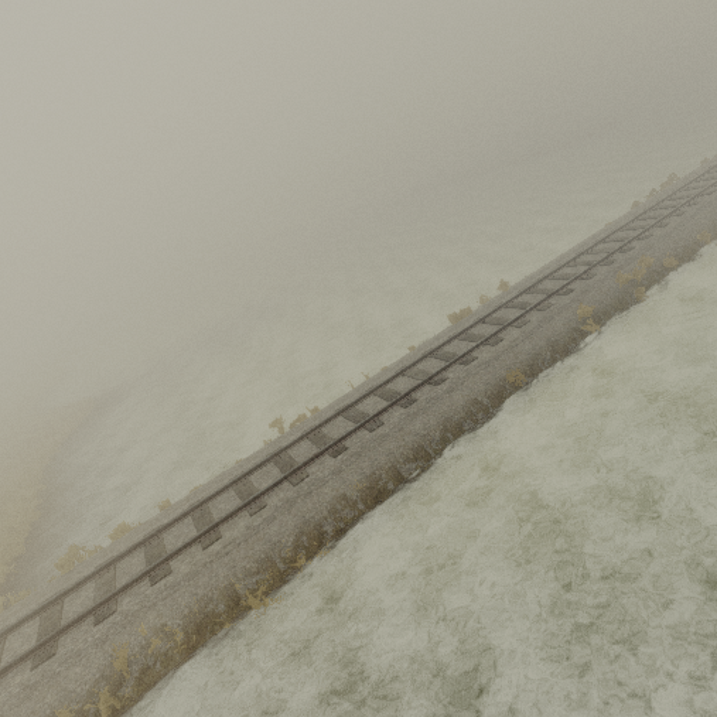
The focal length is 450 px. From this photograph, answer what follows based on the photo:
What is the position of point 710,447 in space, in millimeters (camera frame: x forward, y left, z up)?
(10651, -8092, -2028)

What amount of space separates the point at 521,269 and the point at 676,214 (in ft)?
25.6

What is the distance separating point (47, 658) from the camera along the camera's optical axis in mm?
10625

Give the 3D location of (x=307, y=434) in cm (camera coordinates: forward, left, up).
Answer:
(1532, 172, -254)

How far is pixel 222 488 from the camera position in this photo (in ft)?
46.3

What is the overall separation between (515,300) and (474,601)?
1310 centimetres

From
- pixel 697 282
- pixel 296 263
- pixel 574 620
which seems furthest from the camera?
pixel 296 263

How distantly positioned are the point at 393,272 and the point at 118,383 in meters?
24.5

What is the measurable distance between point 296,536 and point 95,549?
286 inches

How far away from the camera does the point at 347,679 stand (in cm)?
884

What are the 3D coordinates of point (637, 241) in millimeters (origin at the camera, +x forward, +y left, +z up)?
(20153, -12419, 5271)

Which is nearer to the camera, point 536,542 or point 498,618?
point 498,618

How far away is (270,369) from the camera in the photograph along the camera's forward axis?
26.7m

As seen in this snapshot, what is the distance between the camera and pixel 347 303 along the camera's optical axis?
34.2m

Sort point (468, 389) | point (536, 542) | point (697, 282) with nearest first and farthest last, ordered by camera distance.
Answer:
point (536, 542), point (468, 389), point (697, 282)

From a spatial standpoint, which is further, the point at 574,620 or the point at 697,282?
the point at 697,282

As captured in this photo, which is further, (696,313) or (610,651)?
(696,313)

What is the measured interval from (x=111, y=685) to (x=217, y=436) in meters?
11.7

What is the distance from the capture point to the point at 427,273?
33.7 m

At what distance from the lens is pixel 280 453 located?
14.9m

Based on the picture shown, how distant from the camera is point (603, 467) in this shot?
11307 millimetres

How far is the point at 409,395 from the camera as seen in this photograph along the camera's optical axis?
15.2 meters
